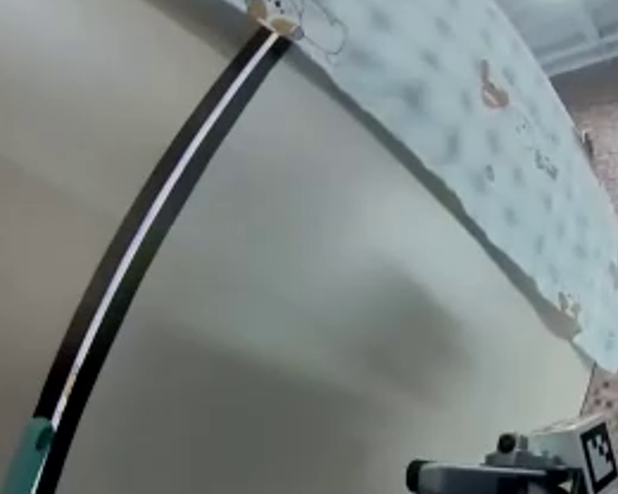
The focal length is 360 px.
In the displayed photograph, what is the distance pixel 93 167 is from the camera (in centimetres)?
26.7

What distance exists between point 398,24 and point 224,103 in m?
0.250

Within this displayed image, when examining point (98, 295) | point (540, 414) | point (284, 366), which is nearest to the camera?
point (98, 295)

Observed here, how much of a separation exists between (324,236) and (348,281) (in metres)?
0.051

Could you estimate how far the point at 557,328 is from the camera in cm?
55.1

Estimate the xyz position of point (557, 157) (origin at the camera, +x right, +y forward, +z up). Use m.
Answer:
(0.440, 0.580, 0.180)

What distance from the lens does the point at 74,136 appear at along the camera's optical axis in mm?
264

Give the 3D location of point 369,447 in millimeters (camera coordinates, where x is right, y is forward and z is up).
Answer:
(67, 343, -216)

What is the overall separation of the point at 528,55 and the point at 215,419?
2.502 feet

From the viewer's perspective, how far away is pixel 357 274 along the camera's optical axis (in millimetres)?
361

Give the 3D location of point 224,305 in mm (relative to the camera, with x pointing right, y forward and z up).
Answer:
(-72, 296, -48)

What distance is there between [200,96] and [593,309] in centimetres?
73.2

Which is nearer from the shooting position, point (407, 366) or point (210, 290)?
point (210, 290)

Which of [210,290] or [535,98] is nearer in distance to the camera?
[210,290]

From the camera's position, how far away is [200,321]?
0.932 feet

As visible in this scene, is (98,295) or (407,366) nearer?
(98,295)

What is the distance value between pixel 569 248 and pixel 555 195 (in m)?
0.096

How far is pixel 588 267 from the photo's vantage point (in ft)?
1.929

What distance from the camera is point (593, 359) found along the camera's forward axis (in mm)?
635

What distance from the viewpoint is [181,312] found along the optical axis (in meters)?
0.278

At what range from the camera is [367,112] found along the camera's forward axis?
1.278ft

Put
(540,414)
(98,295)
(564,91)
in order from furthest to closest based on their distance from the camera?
(564,91), (540,414), (98,295)

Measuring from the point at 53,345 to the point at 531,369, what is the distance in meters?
0.634
